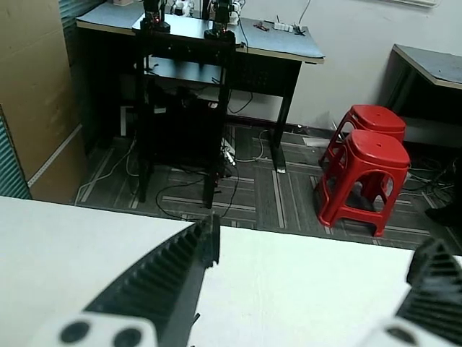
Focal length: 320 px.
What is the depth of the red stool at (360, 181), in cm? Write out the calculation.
Real size ≈ 46.5 cm
Endpoints: (346, 217), (381, 134)
Apparent size = √((381 − 346)² + (217 − 134)²) = 90 px
Distance from the camera = focal length × real size / apparent size = 320 × 46.5 / 90 = 165.3 cm
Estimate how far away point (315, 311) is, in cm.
48.4
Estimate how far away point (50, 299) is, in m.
0.442
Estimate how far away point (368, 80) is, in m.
2.206
